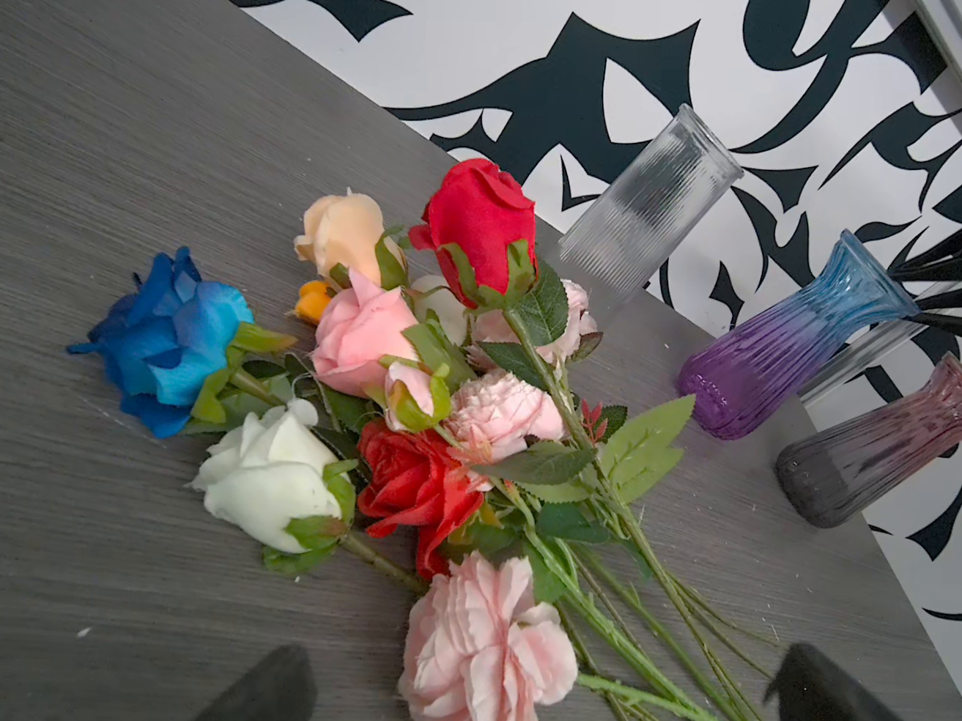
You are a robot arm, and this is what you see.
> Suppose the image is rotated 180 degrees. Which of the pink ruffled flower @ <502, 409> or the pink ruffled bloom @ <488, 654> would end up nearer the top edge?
the pink ruffled bloom
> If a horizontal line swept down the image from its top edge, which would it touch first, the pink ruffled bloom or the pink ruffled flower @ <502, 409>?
the pink ruffled flower
